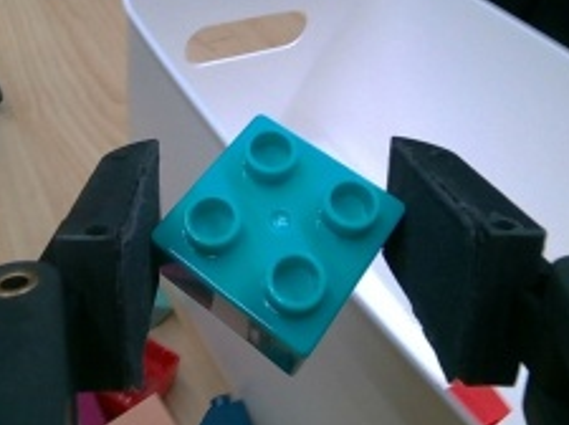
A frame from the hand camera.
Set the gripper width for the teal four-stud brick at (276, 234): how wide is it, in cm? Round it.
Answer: about 3 centimetres
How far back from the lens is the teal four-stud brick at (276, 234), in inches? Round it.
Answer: about 4 inches
